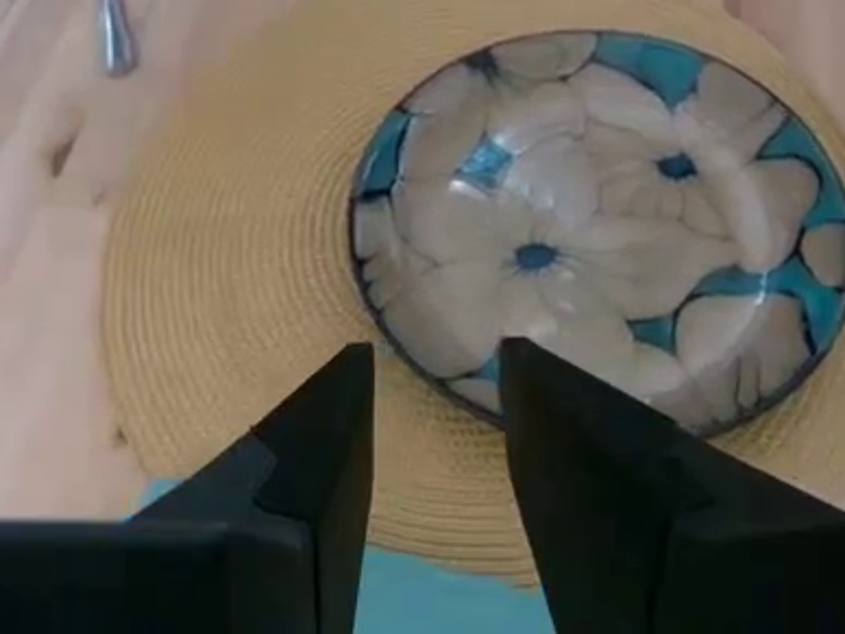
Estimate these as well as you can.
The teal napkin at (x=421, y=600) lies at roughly twenty-six centimetres from the camera.
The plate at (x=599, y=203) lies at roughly thirty-three centimetres from the camera.
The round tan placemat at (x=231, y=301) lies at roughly thirty-four centimetres from the camera.
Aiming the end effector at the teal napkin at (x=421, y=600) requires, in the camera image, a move down.
